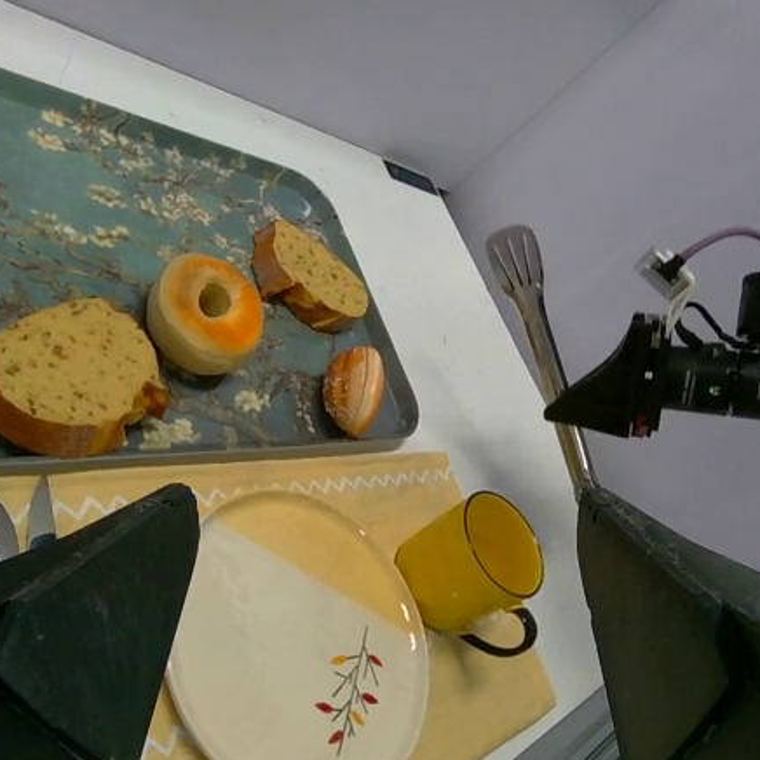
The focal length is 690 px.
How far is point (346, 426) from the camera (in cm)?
55.1
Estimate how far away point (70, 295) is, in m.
0.447
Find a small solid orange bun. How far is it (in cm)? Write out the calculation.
Position in the image: (203, 305)
Edges: (164, 274), (245, 356)
Span in the image = sqrt((245 - 164)^2 + (356 - 274)^2) = 115 px
Physical span ≈ 7.7 cm
Distance = focal length * physical span / span in the image = 690 * 7.7 / 115 = 46.2 cm
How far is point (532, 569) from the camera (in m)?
0.534
